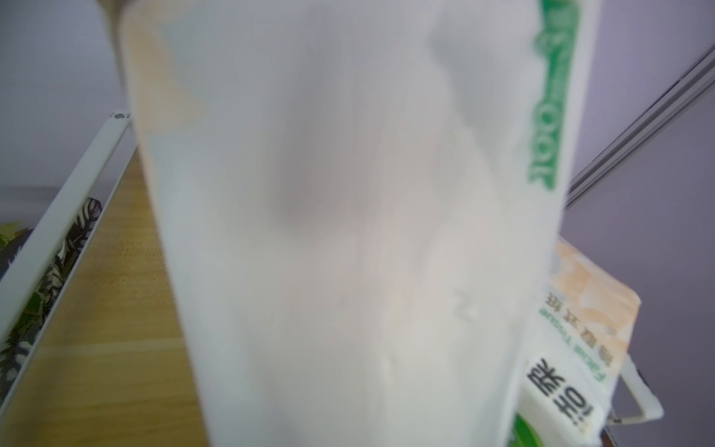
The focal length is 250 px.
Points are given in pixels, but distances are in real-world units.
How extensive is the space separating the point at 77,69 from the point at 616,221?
84.9cm

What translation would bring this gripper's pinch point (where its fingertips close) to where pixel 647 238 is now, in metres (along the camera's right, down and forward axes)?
(0.534, -0.054, 0.365)

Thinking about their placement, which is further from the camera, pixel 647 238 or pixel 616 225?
pixel 616 225

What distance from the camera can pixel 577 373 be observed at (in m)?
0.100

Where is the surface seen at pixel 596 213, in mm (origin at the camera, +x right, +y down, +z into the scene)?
(512, -54, 536)

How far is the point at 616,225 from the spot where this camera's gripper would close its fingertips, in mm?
668

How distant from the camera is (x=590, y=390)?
97 millimetres

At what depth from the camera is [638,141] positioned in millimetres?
455

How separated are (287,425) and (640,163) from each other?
709 mm

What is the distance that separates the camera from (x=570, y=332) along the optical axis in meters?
0.107

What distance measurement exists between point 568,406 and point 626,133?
0.616 meters

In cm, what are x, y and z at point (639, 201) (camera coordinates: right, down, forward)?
(53.1, -7.0, 47.1)

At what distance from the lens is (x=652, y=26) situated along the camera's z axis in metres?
0.366

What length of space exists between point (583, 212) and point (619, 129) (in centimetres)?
16.3

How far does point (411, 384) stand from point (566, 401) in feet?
0.276

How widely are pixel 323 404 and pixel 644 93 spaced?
0.684 metres

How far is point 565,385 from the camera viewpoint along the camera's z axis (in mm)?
98

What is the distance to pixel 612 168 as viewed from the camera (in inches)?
19.89

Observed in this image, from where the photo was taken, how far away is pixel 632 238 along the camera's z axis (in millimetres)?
480

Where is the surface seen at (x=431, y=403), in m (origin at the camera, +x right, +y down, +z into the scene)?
(0.017, 0.034, 0.056)

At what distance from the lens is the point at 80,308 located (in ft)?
0.400
